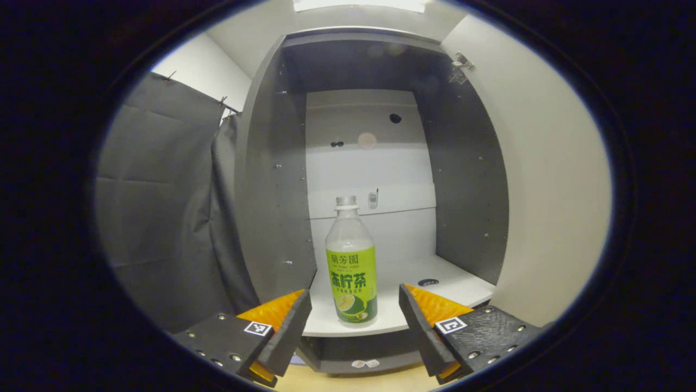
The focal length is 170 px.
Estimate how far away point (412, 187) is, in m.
0.48
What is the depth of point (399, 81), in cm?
42.0
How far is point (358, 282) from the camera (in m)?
0.19
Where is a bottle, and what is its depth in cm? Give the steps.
Pixel: (351, 262)
Opposite edges: (327, 262), (375, 257)
Apparent span = sqrt((375 - 327)^2 + (262 - 257)^2) = 48 px
Actual span: about 5.8 cm
Distance from the camera = focal length * actual span / apparent span = 170 * 5.8 / 48 = 20.5 cm
